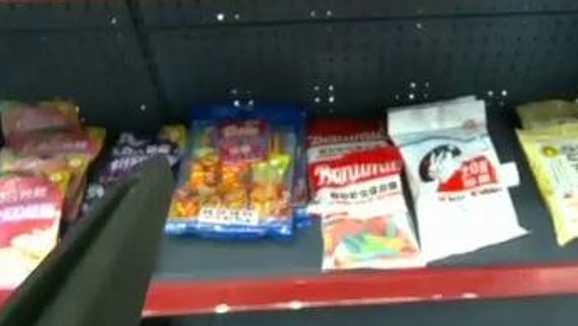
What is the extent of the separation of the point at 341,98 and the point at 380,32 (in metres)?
0.12

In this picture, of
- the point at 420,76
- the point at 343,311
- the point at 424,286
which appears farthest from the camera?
the point at 343,311

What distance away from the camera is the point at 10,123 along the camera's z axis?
2.804 ft

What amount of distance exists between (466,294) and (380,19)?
37.6cm

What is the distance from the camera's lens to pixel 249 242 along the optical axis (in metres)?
0.69

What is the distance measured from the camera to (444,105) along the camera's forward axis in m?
0.75

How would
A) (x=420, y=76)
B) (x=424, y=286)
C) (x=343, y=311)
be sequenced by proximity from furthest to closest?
(x=343, y=311), (x=420, y=76), (x=424, y=286)

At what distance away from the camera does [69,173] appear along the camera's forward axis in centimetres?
75.9

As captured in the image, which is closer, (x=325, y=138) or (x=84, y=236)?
(x=84, y=236)

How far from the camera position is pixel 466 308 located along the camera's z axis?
3.350ft

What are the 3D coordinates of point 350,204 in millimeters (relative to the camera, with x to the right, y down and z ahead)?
(75, 52, 677)

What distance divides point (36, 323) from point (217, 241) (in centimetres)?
61.3

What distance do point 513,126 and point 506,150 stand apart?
0.06 meters

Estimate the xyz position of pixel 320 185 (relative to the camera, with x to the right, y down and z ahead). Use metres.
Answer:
(0.039, 0.030, 0.702)

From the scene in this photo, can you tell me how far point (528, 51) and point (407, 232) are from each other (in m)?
0.33

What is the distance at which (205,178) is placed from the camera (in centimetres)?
73.1

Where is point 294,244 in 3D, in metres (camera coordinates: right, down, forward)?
(0.007, 0.102, 0.681)

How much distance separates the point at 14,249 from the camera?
695 millimetres

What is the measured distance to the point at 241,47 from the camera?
772 millimetres

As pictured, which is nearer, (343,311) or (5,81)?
(5,81)

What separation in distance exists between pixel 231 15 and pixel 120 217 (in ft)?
2.19

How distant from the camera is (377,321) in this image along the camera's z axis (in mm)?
1017

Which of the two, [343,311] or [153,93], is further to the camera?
[343,311]
